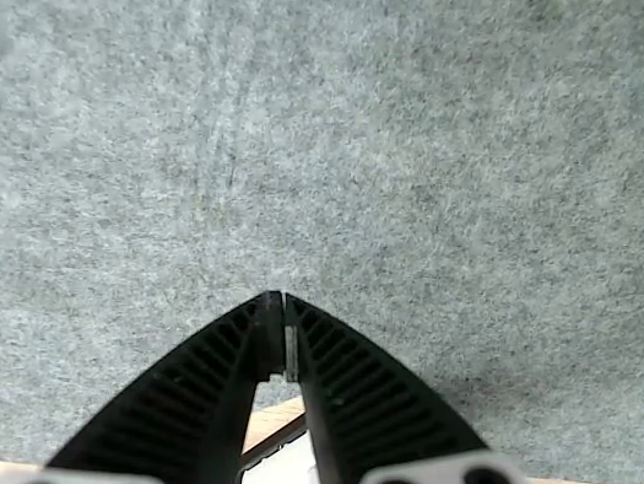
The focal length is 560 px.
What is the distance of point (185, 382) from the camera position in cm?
10.0

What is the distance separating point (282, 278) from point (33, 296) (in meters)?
0.101

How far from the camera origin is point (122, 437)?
0.085 meters

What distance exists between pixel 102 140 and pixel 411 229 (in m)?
0.116

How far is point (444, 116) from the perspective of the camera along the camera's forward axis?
0.619 ft

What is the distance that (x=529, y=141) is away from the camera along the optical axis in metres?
0.196

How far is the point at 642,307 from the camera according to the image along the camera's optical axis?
24.2cm

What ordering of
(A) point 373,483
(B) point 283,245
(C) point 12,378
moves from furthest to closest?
1. (C) point 12,378
2. (B) point 283,245
3. (A) point 373,483

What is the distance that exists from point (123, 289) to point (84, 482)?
6.30 inches

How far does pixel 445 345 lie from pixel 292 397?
2.86 inches

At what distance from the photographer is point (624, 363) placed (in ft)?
0.852

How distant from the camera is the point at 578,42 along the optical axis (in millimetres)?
177

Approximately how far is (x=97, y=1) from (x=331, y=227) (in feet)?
0.357

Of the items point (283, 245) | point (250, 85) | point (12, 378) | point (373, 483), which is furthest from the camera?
point (12, 378)

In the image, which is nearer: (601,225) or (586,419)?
(601,225)

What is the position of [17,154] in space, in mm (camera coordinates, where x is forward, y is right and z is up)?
(189, -105, 30)

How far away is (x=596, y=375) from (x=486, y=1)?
18.1cm

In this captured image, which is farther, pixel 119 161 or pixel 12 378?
pixel 12 378

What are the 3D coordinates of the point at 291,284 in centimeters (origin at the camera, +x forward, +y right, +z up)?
(22.5, -1.2, -1.7)

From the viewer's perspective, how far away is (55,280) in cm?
22.0

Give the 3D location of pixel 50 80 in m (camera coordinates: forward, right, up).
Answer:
(0.175, -0.087, 0.052)

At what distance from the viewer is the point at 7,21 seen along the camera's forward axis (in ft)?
0.539

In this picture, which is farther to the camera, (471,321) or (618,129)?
(471,321)
